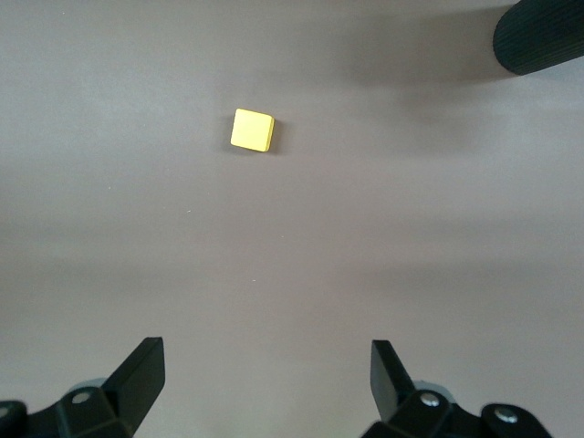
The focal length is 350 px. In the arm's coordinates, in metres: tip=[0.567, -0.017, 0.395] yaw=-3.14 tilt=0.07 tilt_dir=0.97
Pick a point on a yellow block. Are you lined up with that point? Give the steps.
Yellow block: pixel (252, 127)
Going straight down, the gripper lands at: (294, 214)
Error right in the image ≈ -0.056 m
Error up in the image ≈ 0.130 m
Image right, in the arm's axes = (cos(yaw), sin(yaw)) = (cos(-3.14), sin(-3.14)) = (-1.000, -0.002)
Image up, in the arm's axes = (-sin(yaw), cos(yaw)) = (0.002, -1.000)
Move = error right × image right + error up × image up = -0.056 × (-1.000, -0.002) + 0.130 × (0.002, -1.000) = (0.056, -0.130) m
Target = tip + move = (0.567, -0.017) + (0.056, -0.130) = (0.623, -0.147) m
Distance to move = √(0.056² + (-0.130)²) = 0.142 m
Lined up (within 0.02 m)? 0.142 ≥ 0.02, so no
